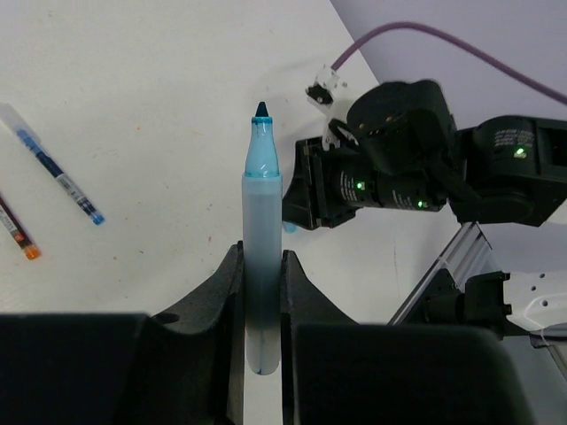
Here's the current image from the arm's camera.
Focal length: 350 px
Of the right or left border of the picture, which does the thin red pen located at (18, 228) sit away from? Right
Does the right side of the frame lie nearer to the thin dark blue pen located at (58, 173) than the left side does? No
